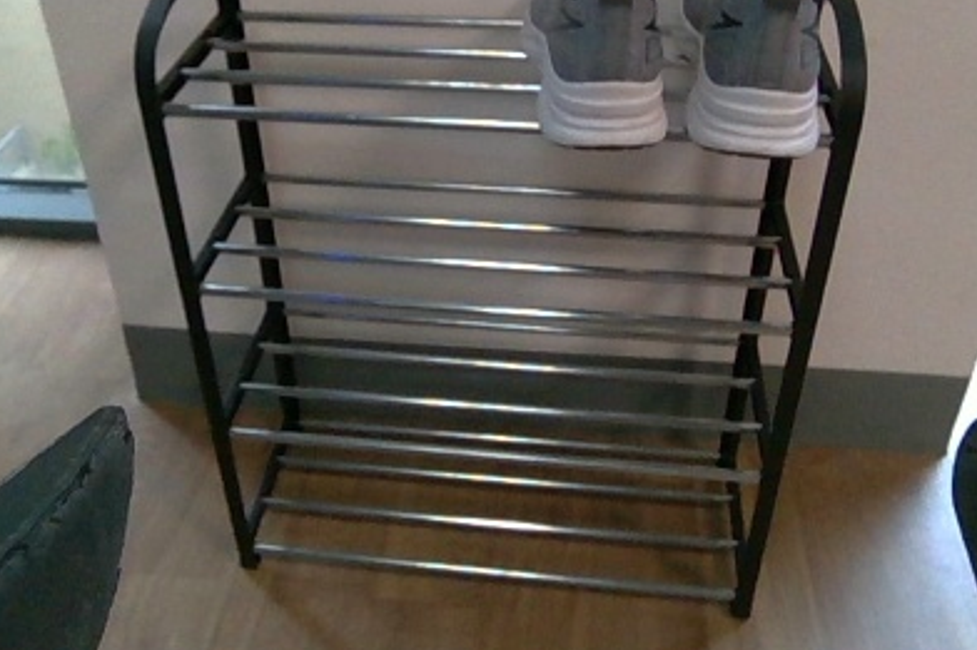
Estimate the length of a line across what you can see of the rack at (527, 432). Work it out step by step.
Real size ≈ 49.4 cm
Edge pixels: (179, 280), (821, 298)
Apparent size = √((821 − 179)² + (298 − 280)²) = 642 px
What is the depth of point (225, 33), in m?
0.772
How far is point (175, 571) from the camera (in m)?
0.921
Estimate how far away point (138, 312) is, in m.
1.071
